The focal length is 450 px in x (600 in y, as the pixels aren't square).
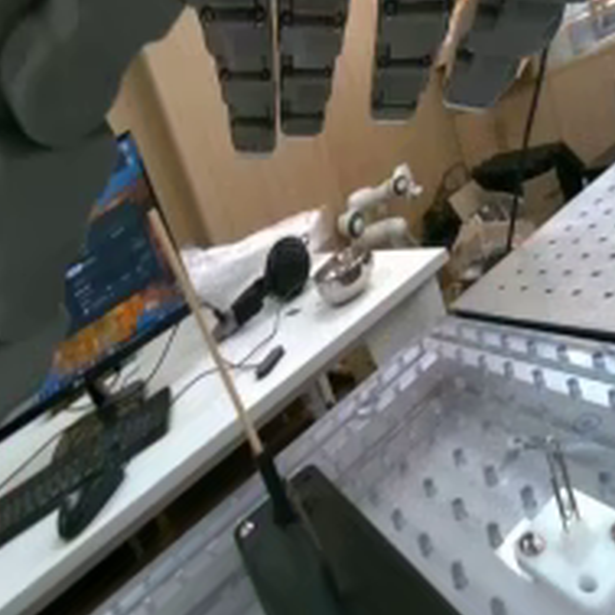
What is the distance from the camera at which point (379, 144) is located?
3.11 meters

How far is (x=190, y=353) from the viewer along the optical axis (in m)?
1.07

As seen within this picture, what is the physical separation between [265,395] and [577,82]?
2526 mm

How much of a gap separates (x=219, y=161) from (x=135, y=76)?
0.65m

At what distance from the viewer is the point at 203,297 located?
1.05 m

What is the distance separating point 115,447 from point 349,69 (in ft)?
8.88

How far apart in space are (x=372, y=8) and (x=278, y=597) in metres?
3.33

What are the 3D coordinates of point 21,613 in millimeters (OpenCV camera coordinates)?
(-365, 294, 560)

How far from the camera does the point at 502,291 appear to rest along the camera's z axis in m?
0.42

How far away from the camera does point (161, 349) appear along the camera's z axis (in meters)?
1.20

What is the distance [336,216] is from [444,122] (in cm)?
111.5

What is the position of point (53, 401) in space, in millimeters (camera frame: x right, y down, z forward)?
(-528, 148, 909)

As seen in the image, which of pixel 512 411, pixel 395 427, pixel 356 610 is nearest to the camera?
pixel 356 610

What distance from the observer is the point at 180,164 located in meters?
2.56

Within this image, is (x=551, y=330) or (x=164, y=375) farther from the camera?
(x=164, y=375)

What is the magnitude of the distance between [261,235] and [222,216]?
4.888 feet

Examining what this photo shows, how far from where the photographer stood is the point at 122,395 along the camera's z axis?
0.99 meters

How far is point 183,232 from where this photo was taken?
275.5 centimetres

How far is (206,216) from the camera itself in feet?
8.35

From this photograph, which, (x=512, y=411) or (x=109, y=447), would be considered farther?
(x=109, y=447)

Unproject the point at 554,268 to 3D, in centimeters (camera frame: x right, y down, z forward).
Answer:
(22.0, -2.6, 40.3)

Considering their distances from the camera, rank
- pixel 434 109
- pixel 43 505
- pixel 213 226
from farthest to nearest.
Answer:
pixel 434 109 → pixel 213 226 → pixel 43 505

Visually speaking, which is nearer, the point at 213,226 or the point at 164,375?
the point at 164,375
